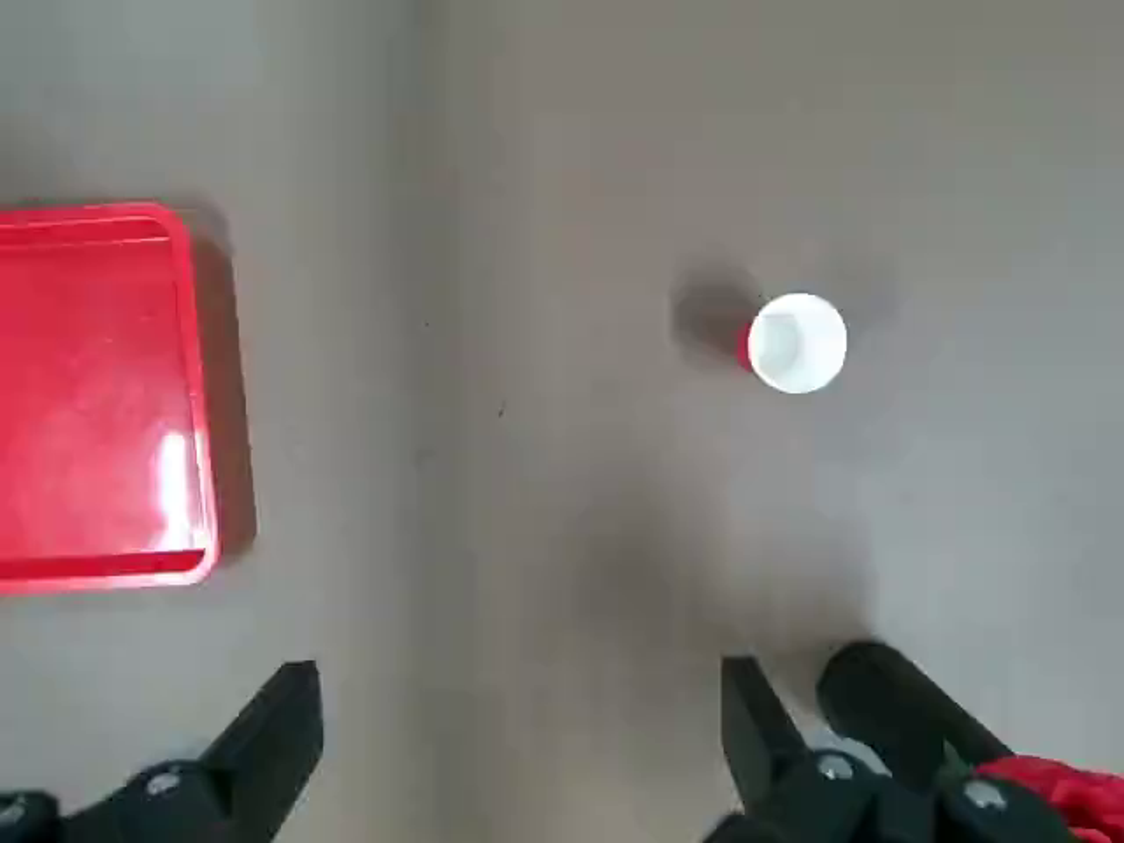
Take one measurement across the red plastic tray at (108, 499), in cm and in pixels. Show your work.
Physical span ~ 32.9 cm
Edge pixels: (96, 208), (110, 587)
Apparent span = sqrt((110 - 96)**2 + (587 - 208)**2) = 379 px
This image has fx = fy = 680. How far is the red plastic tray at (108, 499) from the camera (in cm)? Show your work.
Depth = focal length * physical span / apparent span = 680 * 32.9 / 379 = 59.0 cm
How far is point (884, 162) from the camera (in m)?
0.582
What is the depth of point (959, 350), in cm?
59.5
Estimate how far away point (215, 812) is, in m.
0.091
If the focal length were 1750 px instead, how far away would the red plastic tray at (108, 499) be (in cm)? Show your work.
Depth = focal length * physical span / apparent span = 1750 * 32.9 / 379 = 151.9 cm
